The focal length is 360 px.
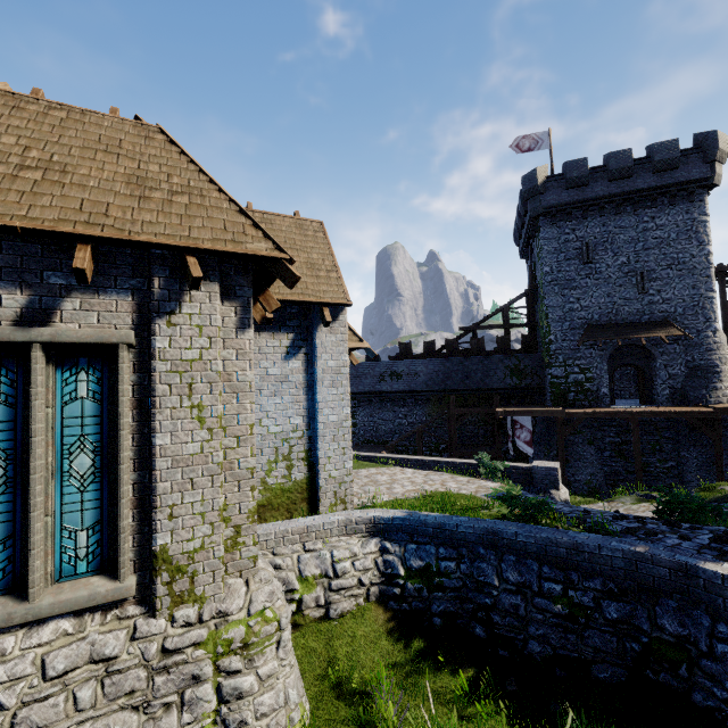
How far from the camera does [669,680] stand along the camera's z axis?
5.67 metres

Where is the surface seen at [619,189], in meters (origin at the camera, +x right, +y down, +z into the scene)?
(17.23, -11.78, 24.56)

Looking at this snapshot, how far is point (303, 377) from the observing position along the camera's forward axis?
32.5ft

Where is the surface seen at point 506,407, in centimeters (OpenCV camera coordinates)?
(1022, 313, 2605)

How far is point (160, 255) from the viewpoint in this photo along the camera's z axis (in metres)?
5.73

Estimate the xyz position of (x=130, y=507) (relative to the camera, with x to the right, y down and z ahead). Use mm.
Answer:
(-3547, 2183, 5523)

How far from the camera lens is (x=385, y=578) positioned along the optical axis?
25.5ft

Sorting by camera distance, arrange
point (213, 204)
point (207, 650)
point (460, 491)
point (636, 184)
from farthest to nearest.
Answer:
point (636, 184)
point (460, 491)
point (213, 204)
point (207, 650)

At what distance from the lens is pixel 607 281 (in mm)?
25000

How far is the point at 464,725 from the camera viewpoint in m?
5.98

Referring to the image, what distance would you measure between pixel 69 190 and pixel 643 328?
29.4 meters

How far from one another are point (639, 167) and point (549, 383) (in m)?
15.5

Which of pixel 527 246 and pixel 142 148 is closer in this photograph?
pixel 142 148

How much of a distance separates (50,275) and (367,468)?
13.1 m

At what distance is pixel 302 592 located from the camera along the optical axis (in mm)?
7316

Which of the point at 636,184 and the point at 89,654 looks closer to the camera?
the point at 89,654

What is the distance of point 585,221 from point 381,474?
23458 millimetres

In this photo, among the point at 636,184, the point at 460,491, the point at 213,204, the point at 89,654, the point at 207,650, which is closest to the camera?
the point at 89,654

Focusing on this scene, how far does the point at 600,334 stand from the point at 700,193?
35.3 ft

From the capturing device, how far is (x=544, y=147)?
27.7m

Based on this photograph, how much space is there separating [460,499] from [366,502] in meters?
2.90

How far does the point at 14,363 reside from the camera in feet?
16.9

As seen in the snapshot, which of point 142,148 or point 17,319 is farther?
point 142,148
